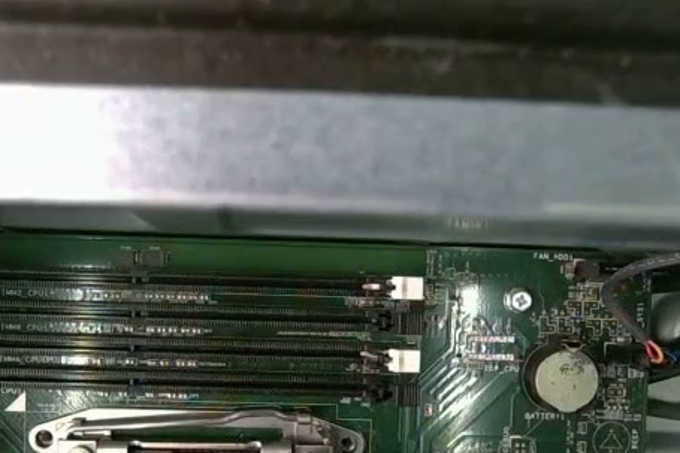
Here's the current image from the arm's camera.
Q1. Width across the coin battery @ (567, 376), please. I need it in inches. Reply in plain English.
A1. My estimate is 0.9 inches.

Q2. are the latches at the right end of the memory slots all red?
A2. No, they're white and black.

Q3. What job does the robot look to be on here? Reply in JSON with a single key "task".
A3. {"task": "working on a computer motherboard, exact step unclear"}

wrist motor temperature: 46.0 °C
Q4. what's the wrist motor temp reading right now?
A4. The wrist motor is at 46.0 °C.

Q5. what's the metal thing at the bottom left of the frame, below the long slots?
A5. It's the top part of a CPU socket with its metal retention frame.

